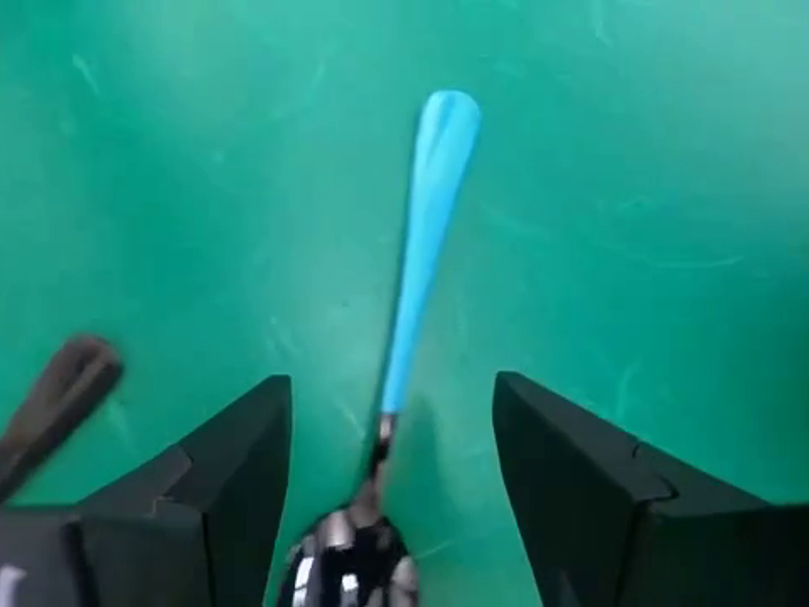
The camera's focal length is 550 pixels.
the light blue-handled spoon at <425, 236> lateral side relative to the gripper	right
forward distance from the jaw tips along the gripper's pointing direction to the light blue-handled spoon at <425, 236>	6 centimetres
